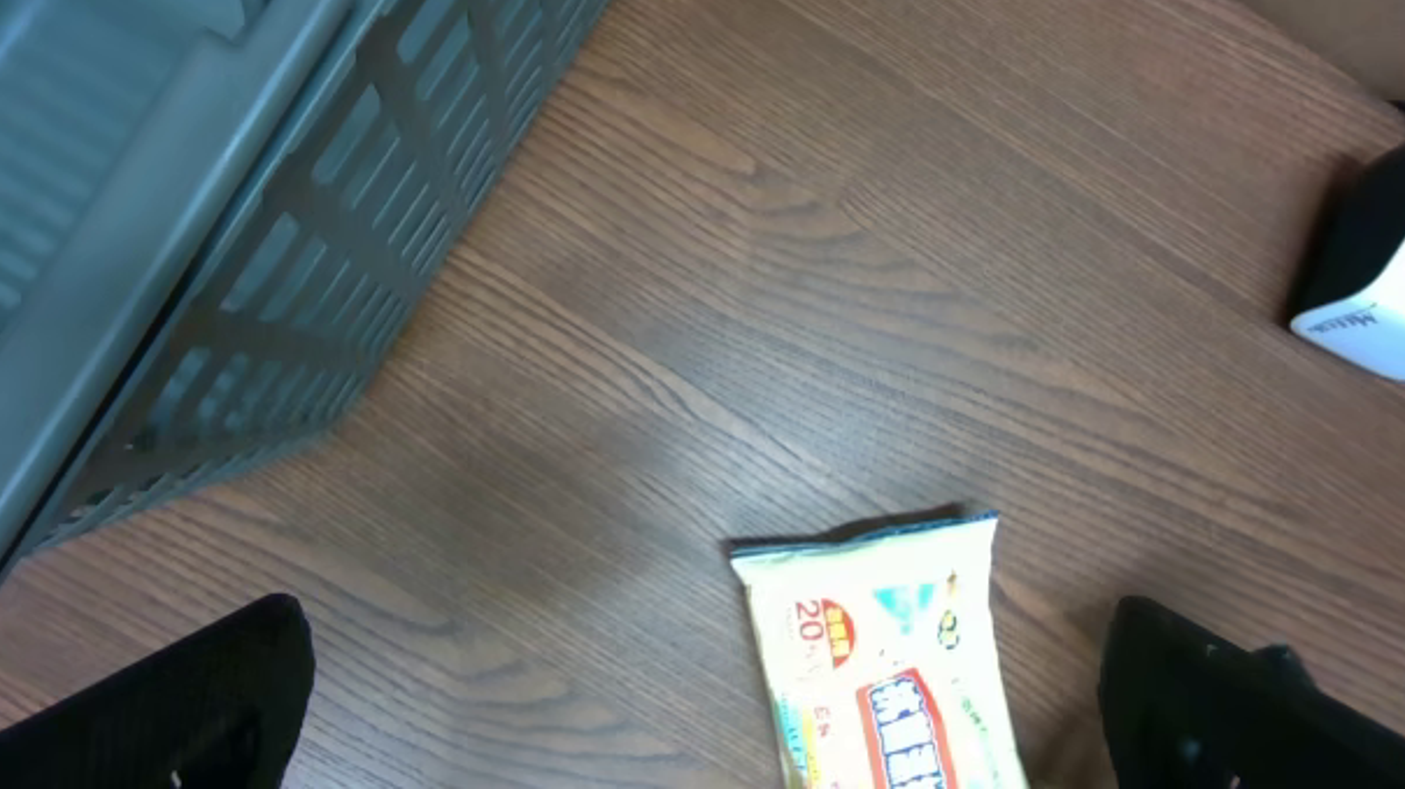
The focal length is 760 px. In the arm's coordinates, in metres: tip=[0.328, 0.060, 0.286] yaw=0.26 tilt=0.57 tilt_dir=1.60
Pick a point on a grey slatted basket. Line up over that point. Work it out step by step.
Grey slatted basket: at (217, 182)
Going straight down, the gripper lands at: (607, 496)
Error right in the picture ≈ -0.078 m
Error up in the picture ≈ 0.069 m
Picture right, in the arm's axes = (cos(yaw), sin(yaw)) = (cos(0.26), sin(0.26)) = (0.966, 0.257)
Picture up, in the arm's axes = (-sin(yaw), cos(yaw)) = (-0.257, 0.966)
Move = error right · picture right + error up · picture up = -0.078 · (0.966, 0.257) + 0.069 · (-0.257, 0.966) = (-0.093, 0.047) m
Target = tip + move = (0.328, 0.060) + (-0.093, 0.047) = (0.235, 0.107) m
Distance to move = √((-0.093)² + 0.047²) = 0.104 m
Lined up already (within 0.02 m)? 0.104 ≥ 0.02, so no
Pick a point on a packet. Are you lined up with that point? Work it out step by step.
Packet: at (868, 603)
Going straight down, the gripper lands at: (607, 496)
Error right in the picture ≈ 0.135 m
Error up in the picture ≈ -0.054 m
Picture right, in the arm's axes = (cos(yaw), sin(yaw)) = (cos(0.26), sin(0.26)) = (0.966, 0.257)
Picture up, in the arm's axes = (-sin(yaw), cos(yaw)) = (-0.257, 0.966)
Move = error right · picture right + error up · picture up = 0.135 · (0.966, 0.257) + (-0.054) · (-0.257, 0.966) = (0.144, -0.017) m
Target = tip + move = (0.328, 0.060) + (0.144, -0.017) = (0.472, 0.043) m
Distance to move = √(0.144² + (-0.017)²) = 0.145 m
Lined up (within 0.02 m)? 0.145 ≥ 0.02, so no
